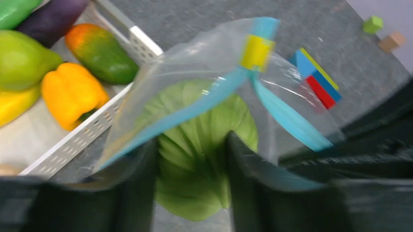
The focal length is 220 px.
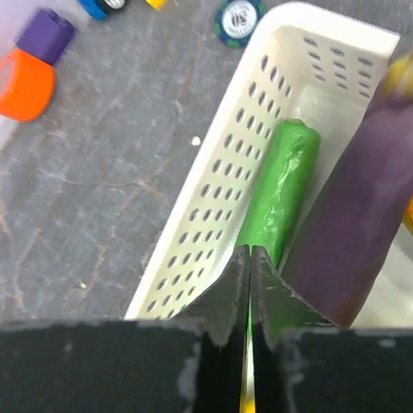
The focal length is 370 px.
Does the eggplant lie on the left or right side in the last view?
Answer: Right.
